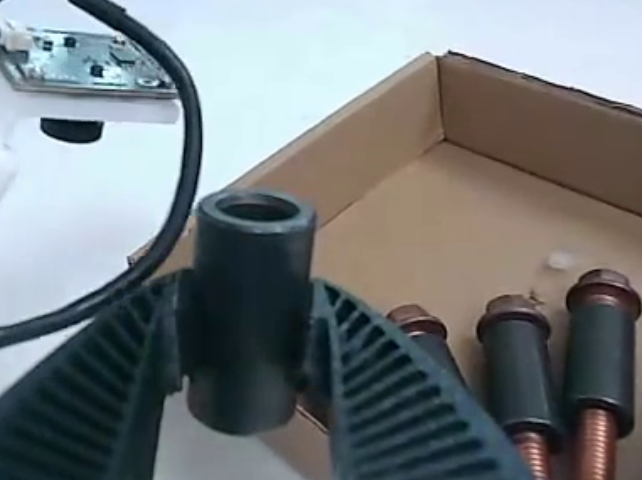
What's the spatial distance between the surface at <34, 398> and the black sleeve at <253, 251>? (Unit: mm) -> 38 mm
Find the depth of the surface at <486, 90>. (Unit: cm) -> 31.9 cm
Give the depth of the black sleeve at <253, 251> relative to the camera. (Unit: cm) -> 11.7 cm
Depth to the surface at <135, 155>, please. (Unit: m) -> 0.385 m
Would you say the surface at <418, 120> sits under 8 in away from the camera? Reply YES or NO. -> NO
